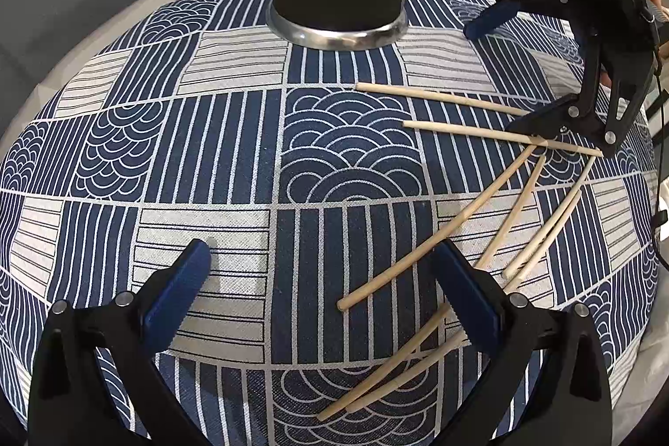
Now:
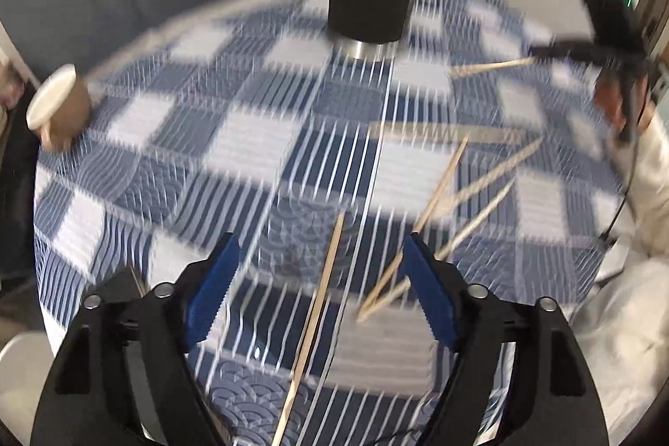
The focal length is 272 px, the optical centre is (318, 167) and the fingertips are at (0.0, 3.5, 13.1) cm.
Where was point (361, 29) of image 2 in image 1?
[331, 13]
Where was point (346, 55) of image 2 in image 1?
[317, 50]
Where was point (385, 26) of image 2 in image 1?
[373, 1]
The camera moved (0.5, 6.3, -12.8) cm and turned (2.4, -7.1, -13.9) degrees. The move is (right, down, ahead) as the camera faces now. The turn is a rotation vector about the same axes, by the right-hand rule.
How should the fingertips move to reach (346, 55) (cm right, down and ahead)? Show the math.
Same point in image 1: (317, 50)
Lens distortion: small
Corrected for the turn = (317, 50) rotated by (-2.4, 7.1, 13.9) degrees = (377, 69)
Parallax in x = 377 - 346 = 31 px
Pixels from centre = 377 - 318 = 59 px
Depth = (focal length * move right - pixels from centre * move ahead) / parallax = (272 * 0.5 - 59 * (-12.8)) / 31 = (136 - (-755.2)) / 31 = 891.2 / 31 = 28.7 cm
Right of the camera ~ 3.1 cm
Down from the camera ~ -12.5 cm
Offset = (right, down, depth) - fingertips = (3.1, -12.5, 28.7) - (0.0, 3.5, 13.1) = (3.1, -16.0, 15.6) cm
Between the fingers? no
